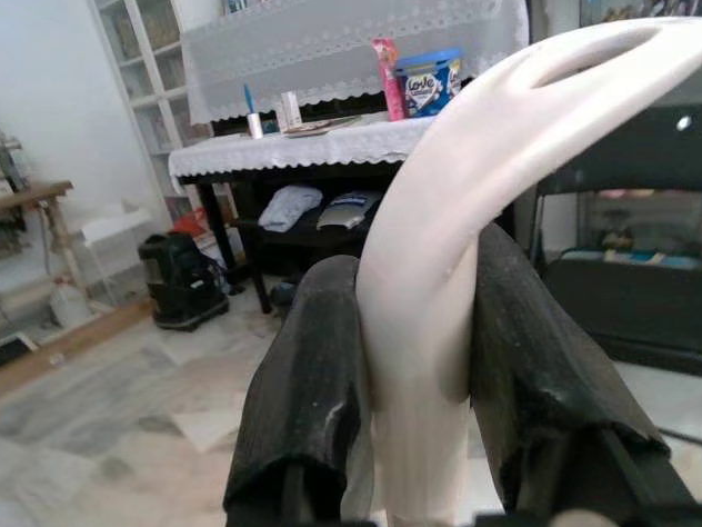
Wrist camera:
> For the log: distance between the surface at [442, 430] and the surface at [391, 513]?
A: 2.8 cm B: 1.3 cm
A: 2.8 cm
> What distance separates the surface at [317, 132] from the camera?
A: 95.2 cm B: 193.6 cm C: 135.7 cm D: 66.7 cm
C: 135.7 cm
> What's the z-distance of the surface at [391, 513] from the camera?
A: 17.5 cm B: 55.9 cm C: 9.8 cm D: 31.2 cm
C: 9.8 cm
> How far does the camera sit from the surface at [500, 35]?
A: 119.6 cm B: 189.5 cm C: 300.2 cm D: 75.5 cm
A: 119.6 cm
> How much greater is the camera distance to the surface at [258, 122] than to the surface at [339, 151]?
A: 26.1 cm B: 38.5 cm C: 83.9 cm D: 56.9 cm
A: 26.1 cm
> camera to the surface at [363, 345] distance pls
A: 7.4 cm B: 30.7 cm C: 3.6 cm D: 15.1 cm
A: 7.4 cm
